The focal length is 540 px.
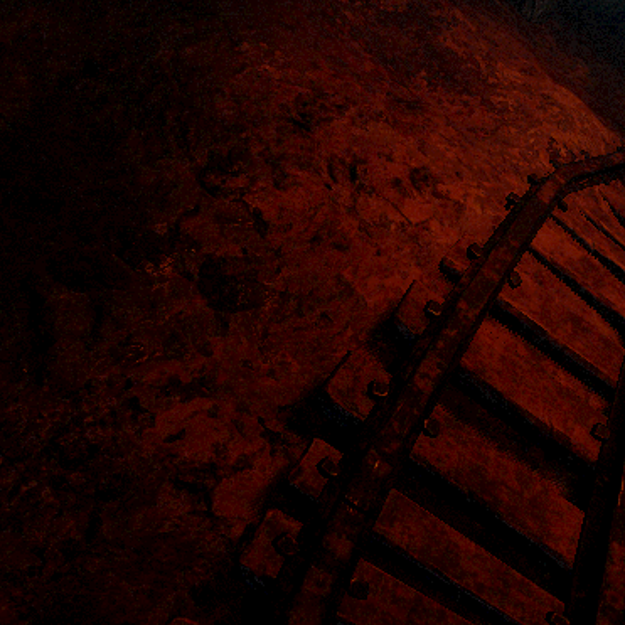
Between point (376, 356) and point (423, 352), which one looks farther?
point (376, 356)

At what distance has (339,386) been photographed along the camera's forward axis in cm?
155

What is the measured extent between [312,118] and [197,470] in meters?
1.41

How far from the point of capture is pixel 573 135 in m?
2.89

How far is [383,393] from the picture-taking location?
5.01ft

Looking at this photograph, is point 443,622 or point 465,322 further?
point 465,322

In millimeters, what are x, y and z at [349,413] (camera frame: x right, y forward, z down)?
(112, 1521, 289)

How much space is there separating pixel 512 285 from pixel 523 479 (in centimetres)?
80

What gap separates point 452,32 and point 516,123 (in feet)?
2.61

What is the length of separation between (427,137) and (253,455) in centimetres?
161

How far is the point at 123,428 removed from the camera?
1.49 m

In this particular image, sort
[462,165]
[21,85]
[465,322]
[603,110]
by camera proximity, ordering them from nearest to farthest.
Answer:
[465,322] → [21,85] → [462,165] → [603,110]

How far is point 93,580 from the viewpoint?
4.11 ft

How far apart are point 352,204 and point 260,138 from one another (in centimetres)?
42

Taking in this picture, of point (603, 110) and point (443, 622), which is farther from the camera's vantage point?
point (603, 110)

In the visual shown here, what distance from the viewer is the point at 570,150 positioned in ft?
9.21

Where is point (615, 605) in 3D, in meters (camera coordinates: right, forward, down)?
(0.78, 1.26, 0.76)

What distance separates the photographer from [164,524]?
1.38 metres

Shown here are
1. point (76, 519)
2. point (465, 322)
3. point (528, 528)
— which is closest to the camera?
point (76, 519)

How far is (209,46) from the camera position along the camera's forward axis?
2294 mm

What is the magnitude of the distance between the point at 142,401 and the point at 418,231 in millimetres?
1180

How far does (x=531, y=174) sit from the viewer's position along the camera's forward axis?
253 cm

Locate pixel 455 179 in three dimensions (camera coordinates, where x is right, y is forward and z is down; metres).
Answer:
(0.63, 2.30, -0.58)
